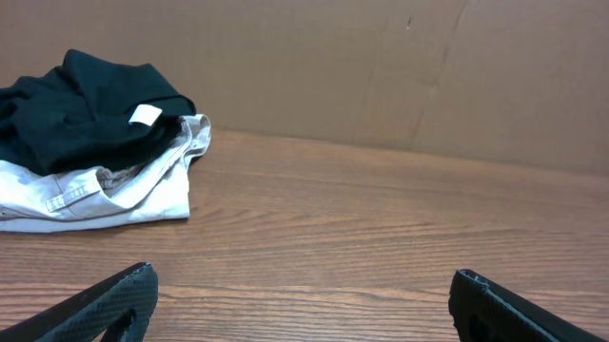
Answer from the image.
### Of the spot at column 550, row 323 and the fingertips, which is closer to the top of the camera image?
The fingertips are closer to the top edge than the spot at column 550, row 323.

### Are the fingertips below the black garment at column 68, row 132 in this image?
Yes.

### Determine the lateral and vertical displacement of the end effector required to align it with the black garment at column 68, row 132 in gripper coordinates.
You'd move 22 centimetres to the left and 2 centimetres down.

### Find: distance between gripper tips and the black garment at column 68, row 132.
30 centimetres, roughly.

